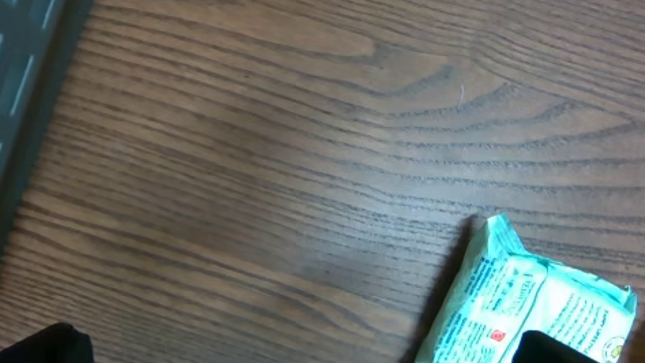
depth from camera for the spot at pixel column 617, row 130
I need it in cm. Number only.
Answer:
22.4
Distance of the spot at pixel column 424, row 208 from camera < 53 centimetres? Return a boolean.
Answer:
True
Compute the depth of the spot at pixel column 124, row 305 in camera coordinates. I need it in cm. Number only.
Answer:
20.6
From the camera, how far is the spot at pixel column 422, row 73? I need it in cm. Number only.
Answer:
22.2
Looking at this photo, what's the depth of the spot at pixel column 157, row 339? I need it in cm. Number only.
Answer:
20.6
